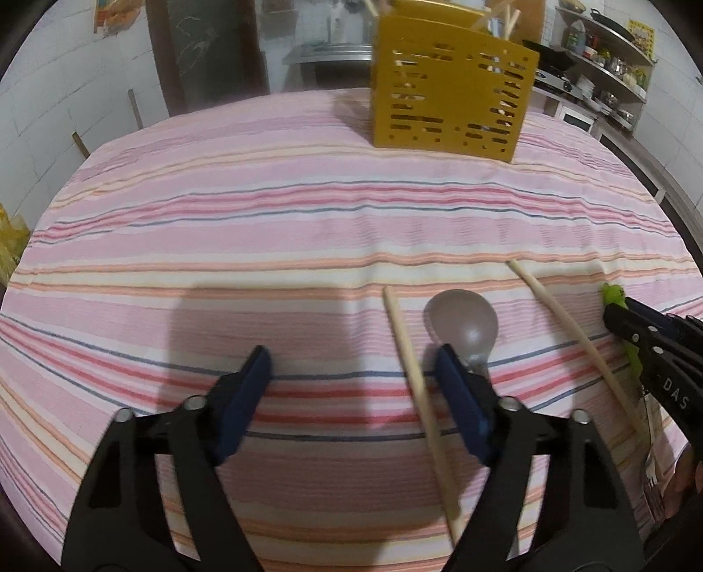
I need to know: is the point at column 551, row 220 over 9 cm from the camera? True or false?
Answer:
True.
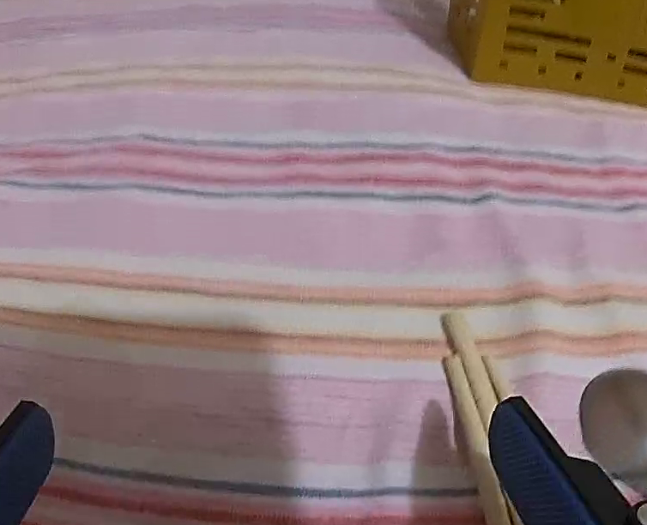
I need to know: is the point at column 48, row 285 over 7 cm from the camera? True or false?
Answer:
True.
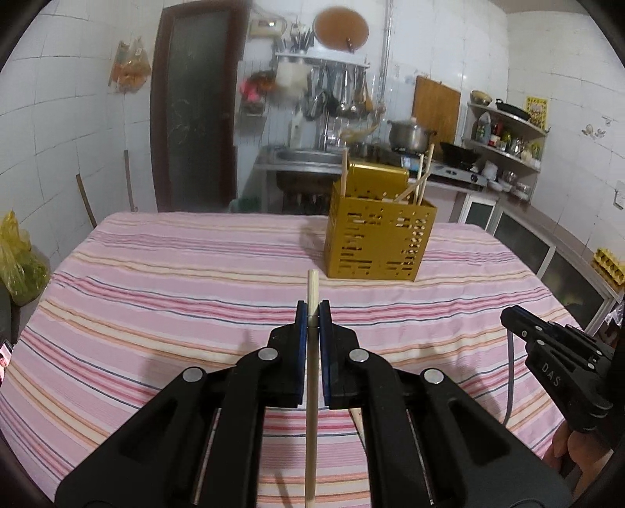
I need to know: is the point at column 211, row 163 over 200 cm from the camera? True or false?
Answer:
False.
